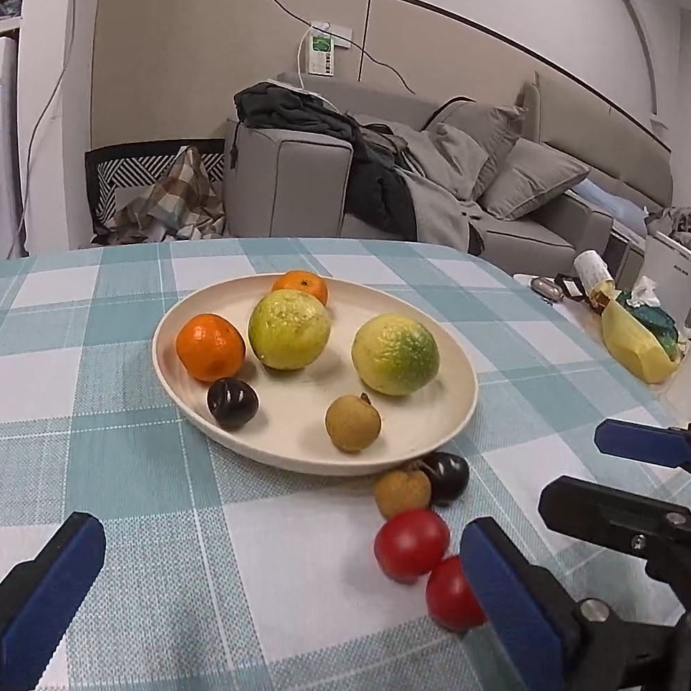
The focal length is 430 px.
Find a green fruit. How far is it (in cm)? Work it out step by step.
Location: (396, 357)
Edges: (373, 318), (416, 390)
Span in pixels = sqrt((416 - 373)^2 + (390 - 318)^2) = 84 px
True span ≈ 6.0 cm
Depth = focal length * true span / span in pixels = 430 * 6.0 / 84 = 30.7 cm
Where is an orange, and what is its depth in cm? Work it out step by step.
Location: (210, 347)
Edges: (186, 324), (235, 373)
Span in pixels = sqrt((235 - 186)^2 + (373 - 324)^2) = 69 px
True span ≈ 4.9 cm
Depth = focal length * true span / span in pixels = 430 * 4.9 / 69 = 30.5 cm
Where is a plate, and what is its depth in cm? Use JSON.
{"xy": [287, 435], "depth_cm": 27.8}
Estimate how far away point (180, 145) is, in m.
2.103
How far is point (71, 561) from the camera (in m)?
0.089
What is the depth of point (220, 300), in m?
0.374
